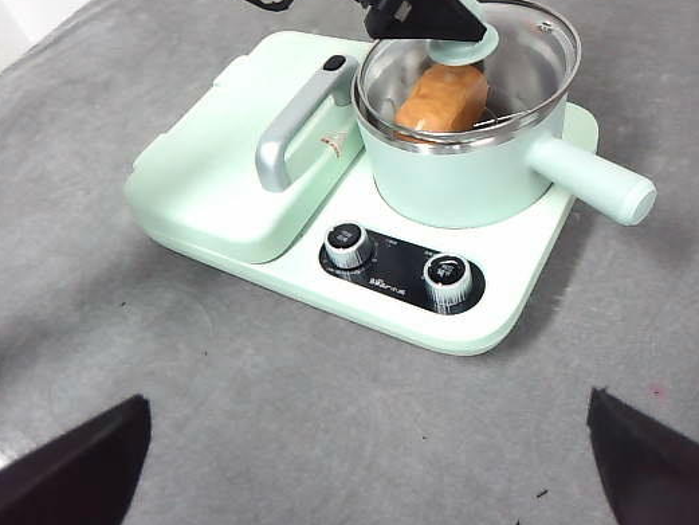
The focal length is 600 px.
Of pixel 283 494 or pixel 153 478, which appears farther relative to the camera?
pixel 153 478

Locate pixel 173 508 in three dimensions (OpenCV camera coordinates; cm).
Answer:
(-12.5, 17.5, 43.5)

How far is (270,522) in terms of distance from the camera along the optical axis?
16.23 inches

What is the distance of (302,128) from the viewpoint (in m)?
0.49

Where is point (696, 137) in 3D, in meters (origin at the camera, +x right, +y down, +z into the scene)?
(0.311, -0.112, 0.536)

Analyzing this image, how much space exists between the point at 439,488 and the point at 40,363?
365 millimetres

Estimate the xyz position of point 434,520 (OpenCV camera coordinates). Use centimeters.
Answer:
(5.5, 16.7, 39.0)

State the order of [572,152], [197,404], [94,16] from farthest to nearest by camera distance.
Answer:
[94,16], [197,404], [572,152]

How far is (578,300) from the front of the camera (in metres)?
0.46

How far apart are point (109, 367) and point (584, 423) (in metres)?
0.38

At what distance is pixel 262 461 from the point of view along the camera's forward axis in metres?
0.44

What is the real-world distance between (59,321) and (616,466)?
55.8cm

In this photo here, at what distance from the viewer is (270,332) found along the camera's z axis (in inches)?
20.03

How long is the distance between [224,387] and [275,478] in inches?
3.56

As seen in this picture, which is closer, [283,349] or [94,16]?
[283,349]

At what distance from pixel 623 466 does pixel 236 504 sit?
370mm

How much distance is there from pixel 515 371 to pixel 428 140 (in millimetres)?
180

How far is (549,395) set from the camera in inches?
16.66

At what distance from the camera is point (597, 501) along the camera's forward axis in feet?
1.23

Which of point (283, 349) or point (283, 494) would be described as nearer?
point (283, 494)

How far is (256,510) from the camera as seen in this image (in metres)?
0.42

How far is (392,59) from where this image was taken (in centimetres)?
45.4

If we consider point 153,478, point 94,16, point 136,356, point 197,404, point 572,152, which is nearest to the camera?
point 572,152
